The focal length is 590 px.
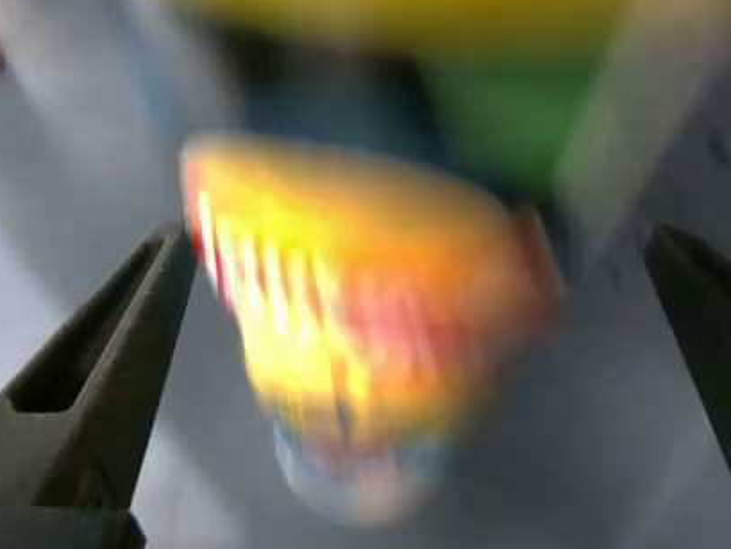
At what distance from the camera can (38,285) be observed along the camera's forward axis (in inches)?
10.51

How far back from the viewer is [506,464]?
235mm

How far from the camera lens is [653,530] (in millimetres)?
225

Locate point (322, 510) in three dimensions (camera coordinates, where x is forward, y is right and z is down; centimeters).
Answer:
(22.3, -1.6, 8.9)

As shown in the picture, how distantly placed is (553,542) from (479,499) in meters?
0.031

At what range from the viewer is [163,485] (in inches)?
8.69

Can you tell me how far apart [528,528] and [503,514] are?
10mm

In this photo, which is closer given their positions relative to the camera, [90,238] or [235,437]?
[235,437]

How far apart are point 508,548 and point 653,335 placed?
12.1 cm

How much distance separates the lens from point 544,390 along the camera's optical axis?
0.253 m

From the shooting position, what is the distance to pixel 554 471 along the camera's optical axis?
0.770ft

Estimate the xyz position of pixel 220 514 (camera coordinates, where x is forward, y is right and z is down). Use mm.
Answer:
(218, -53, 88)

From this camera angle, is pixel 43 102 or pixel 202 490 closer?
pixel 202 490

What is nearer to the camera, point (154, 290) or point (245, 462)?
point (154, 290)

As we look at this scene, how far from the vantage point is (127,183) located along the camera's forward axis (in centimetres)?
30.1

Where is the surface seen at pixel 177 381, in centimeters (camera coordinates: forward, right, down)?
(24.2, -7.6, 4.4)

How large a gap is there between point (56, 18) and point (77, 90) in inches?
2.86

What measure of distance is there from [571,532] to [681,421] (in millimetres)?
73

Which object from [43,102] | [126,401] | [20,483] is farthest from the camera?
[43,102]

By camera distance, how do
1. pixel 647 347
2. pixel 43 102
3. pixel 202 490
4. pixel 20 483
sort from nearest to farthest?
pixel 20 483 < pixel 202 490 < pixel 647 347 < pixel 43 102

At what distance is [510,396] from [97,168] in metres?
0.235

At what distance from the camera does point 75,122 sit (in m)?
0.325

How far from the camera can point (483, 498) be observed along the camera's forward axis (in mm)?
228
